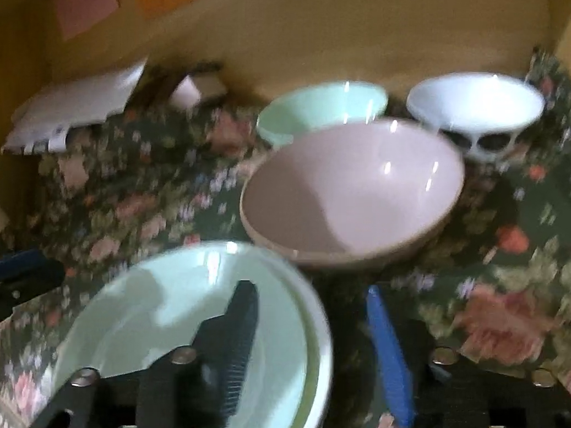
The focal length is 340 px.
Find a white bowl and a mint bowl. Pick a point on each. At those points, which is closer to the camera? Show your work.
White bowl: at (477, 103), depth: about 34.5 cm
Mint bowl: at (320, 106), depth: about 41.4 cm
Depths: 34.5 < 41.4
Closer: white bowl
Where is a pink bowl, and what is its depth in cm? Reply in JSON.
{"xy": [353, 186], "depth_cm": 29.1}
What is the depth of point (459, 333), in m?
0.172
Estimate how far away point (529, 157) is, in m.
0.280
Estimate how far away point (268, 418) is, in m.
0.148
